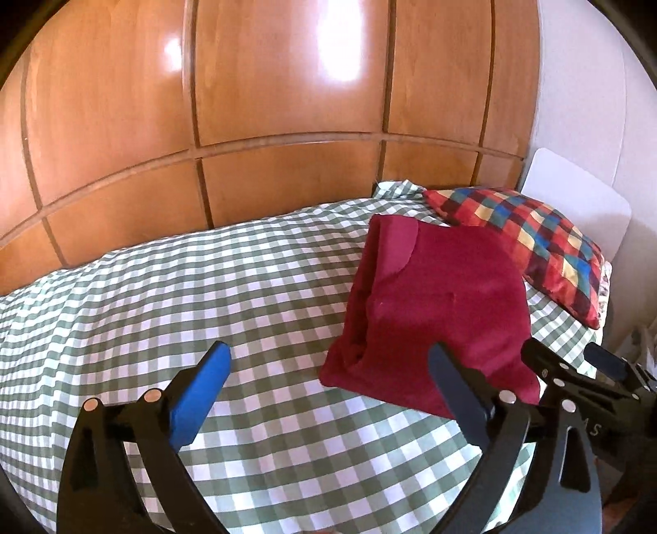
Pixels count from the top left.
Query: I need the actual distance from the spot at pixel x=183, y=395 to the spot at pixel x=390, y=284, not the on-screen one.
A: 12.5 centimetres B: 20.6 centimetres
Result: B: 20.6 centimetres
Query: How far into the scene is the spot at pixel x=253, y=284, counting from the camera?
A: 51.2 centimetres B: 32.3 centimetres
Result: B: 32.3 centimetres
Query: What depth does the camera see the spot at pixel x=205, y=406 at?
A: 17.1 centimetres B: 8.4 centimetres C: 34.7 centimetres D: 4.2 centimetres
Result: B: 8.4 centimetres
Query: At what distance from the camera does the spot at pixel x=417, y=379 appear?
A: 17.7 centimetres B: 8.7 centimetres C: 35.9 centimetres
Result: A: 17.7 centimetres
Query: What distance separates the spot at pixel x=349, y=398 from the camera?
A: 63.2 centimetres B: 36.2 centimetres C: 20.8 centimetres
Result: C: 20.8 centimetres
Query: please estimate depth for the spot at pixel x=390, y=284
A: 24.2 centimetres B: 7.3 centimetres C: 13.3 centimetres D: 4.0 centimetres
Result: A: 24.2 centimetres
Query: What is the distance between the camera and the spot at pixel x=167, y=407?
A: 6.5 centimetres B: 9.6 centimetres C: 14.2 centimetres
Result: A: 6.5 centimetres
